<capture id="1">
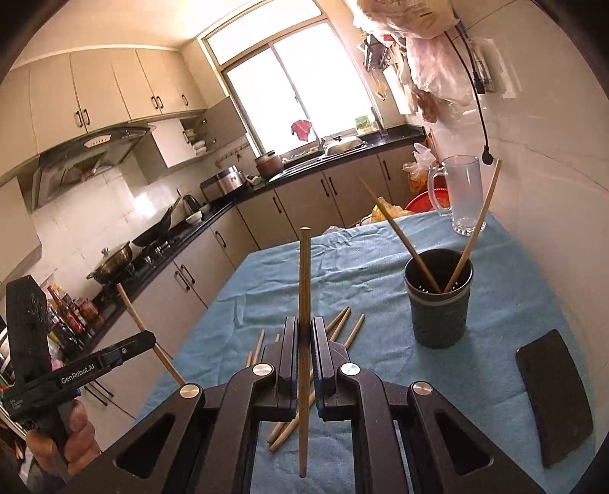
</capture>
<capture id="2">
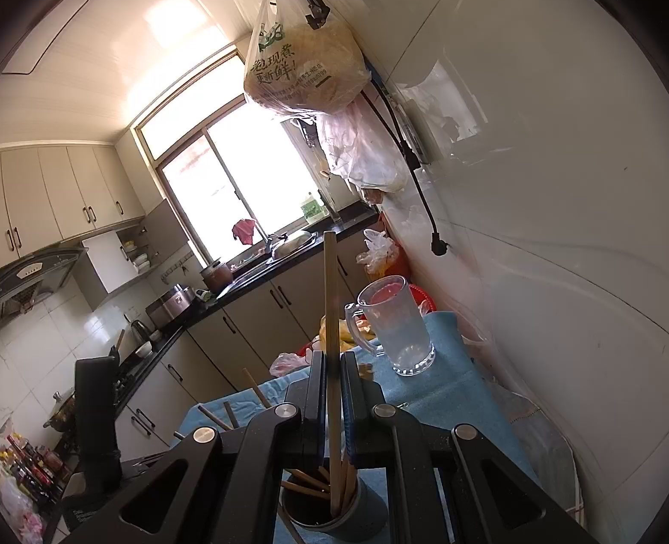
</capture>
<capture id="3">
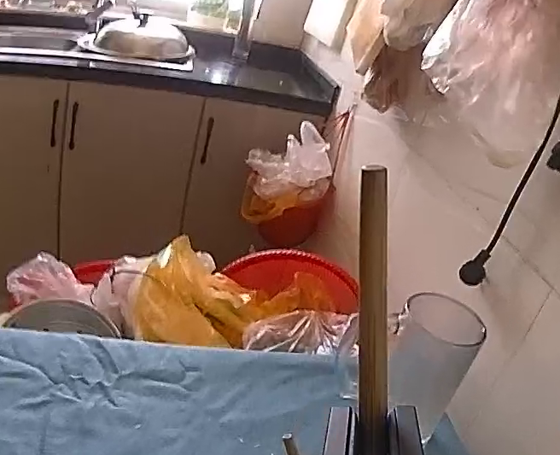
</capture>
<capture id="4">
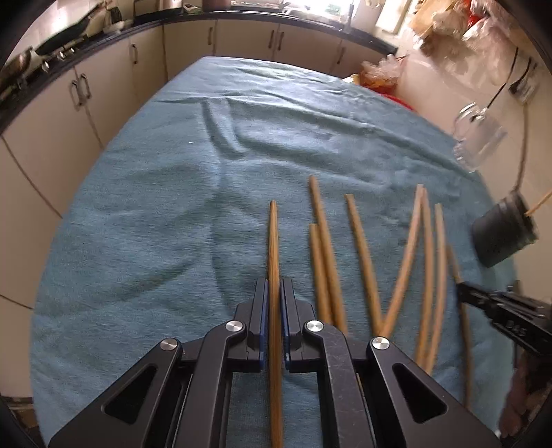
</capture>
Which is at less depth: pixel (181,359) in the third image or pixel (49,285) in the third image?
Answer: For pixel (181,359) in the third image versus pixel (49,285) in the third image, closer to the camera is pixel (181,359) in the third image.
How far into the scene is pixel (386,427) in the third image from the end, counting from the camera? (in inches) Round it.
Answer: Pixel (386,427) in the third image from the end appears at a camera distance of 3 in.
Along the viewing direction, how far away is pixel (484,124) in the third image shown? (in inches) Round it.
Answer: Pixel (484,124) in the third image shown appears at a camera distance of 24 in.
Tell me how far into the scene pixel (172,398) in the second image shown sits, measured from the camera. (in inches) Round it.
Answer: Pixel (172,398) in the second image shown appears at a camera distance of 45 in.
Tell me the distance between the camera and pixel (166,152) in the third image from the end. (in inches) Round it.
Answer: The depth at pixel (166,152) in the third image from the end is 70 in.
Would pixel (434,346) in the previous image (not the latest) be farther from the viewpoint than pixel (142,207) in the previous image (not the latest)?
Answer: nope
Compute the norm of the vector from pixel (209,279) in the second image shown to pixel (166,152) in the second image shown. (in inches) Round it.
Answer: The vector from pixel (209,279) in the second image shown to pixel (166,152) in the second image shown has a length of 49 in.
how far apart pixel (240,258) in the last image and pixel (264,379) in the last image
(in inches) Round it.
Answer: The Euclidean distance from pixel (240,258) in the last image to pixel (264,379) in the last image measures 3 in.
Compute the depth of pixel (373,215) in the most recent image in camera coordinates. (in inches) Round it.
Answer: Relative to the camera, pixel (373,215) in the most recent image sits at a depth of 7 in.
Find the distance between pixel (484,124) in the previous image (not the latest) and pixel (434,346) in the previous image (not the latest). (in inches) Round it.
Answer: A string stretched from pixel (484,124) in the previous image (not the latest) to pixel (434,346) in the previous image (not the latest) would measure 12 in.
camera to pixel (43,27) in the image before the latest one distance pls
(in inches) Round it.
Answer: Pixel (43,27) in the image before the latest one appears at a camera distance of 62 in.
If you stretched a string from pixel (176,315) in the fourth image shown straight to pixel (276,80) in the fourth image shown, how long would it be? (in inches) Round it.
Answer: The straight-line distance between pixel (176,315) in the fourth image shown and pixel (276,80) in the fourth image shown is 14 in.
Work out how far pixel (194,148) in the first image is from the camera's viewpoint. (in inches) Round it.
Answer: From where the picture was taken, pixel (194,148) in the first image is about 71 in away.
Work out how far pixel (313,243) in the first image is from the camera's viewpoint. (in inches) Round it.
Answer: Along the camera's viewing axis, pixel (313,243) in the first image is 25 in out.
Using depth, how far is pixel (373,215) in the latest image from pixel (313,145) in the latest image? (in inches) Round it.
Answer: Going straight from pixel (373,215) in the latest image to pixel (313,145) in the latest image covers 4 in.
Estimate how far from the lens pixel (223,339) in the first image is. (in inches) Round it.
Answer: The z-distance from the camera to pixel (223,339) in the first image is 17 in.
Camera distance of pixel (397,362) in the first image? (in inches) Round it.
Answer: The estimated depth of pixel (397,362) in the first image from the camera is 10 in.
